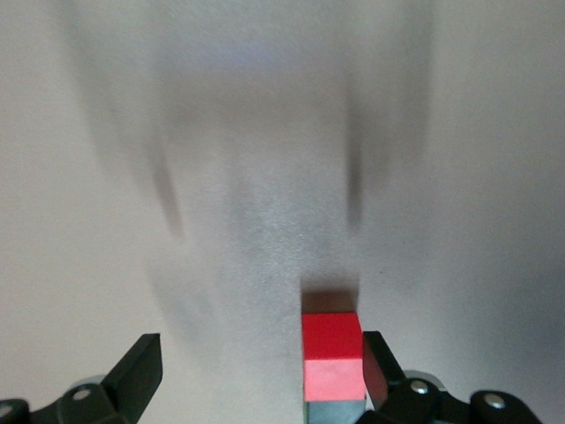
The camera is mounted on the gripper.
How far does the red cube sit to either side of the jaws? That's 3.8 centimeters to the right.
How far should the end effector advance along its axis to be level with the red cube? About 2.9 centimeters, forward only.
